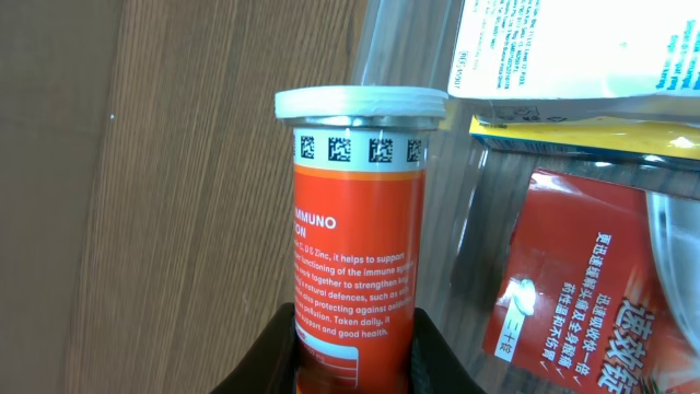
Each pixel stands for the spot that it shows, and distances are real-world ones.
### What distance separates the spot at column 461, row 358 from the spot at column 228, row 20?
approx 10.5 inches

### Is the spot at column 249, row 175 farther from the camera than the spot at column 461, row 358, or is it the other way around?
The farther one is the spot at column 249, row 175.

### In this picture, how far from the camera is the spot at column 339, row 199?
Somewhere near 2.6 inches.

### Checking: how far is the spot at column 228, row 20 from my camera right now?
The spot at column 228, row 20 sits about 10.2 inches away.

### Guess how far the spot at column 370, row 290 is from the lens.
I'd estimate 2.7 inches.

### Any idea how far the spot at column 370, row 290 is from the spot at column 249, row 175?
About 7.7 inches apart.

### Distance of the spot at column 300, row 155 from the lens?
2.8 inches, roughly.

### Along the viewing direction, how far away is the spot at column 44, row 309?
13.3 inches from the camera.

